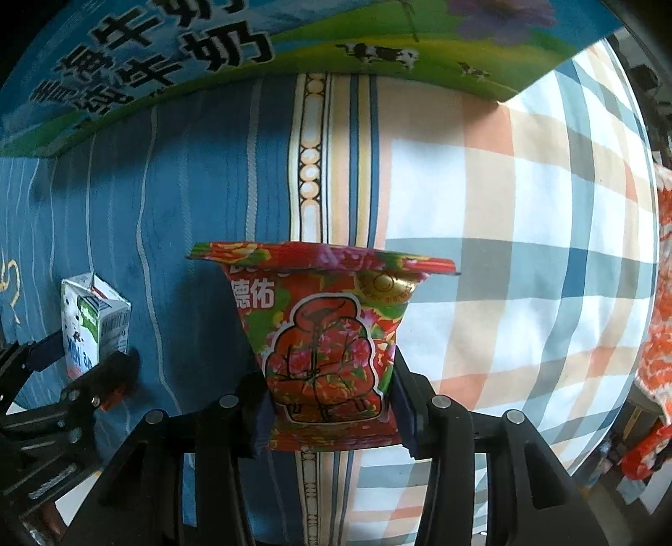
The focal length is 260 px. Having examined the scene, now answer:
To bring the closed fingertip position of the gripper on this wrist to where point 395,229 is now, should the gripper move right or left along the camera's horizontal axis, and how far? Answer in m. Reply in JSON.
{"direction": "right", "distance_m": 0.027}

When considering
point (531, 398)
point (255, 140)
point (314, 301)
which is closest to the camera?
point (314, 301)

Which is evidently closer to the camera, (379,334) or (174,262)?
(379,334)

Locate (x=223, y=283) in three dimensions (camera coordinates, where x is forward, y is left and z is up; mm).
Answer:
(119, 53, 1)

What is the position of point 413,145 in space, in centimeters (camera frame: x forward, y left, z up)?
(10.3, -3.7, 6.5)

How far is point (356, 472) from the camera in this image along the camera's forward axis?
141 mm

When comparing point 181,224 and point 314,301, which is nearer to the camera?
point 314,301

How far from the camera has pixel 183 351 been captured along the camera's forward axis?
4.93 inches

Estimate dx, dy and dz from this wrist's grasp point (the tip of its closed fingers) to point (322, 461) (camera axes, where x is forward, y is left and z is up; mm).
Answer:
(10, 7, -77)

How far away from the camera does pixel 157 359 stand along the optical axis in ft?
0.422

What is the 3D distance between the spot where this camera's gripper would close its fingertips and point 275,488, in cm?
12.6

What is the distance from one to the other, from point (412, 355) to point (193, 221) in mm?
130

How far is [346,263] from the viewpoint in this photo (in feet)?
0.237

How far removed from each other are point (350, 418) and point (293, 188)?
0.100 metres

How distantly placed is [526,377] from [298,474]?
0.167 metres

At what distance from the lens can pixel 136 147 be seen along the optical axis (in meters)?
0.105

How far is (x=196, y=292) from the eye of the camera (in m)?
0.119

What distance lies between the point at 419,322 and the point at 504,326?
0.054 m

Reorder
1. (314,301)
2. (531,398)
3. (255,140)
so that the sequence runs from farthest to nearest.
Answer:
(531,398) → (255,140) → (314,301)

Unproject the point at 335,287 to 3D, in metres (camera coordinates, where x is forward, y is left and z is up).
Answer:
(0.079, -0.001, -0.001)

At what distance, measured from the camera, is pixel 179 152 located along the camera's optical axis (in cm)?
10.6

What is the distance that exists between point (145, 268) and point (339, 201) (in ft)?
0.369

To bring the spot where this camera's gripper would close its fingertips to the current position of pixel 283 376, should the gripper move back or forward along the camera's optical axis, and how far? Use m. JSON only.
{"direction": "back", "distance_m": 0.045}

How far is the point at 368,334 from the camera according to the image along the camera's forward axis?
0.271 ft

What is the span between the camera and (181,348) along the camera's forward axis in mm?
125

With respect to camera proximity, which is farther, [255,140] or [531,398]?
[531,398]

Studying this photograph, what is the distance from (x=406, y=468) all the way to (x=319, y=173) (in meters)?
0.186
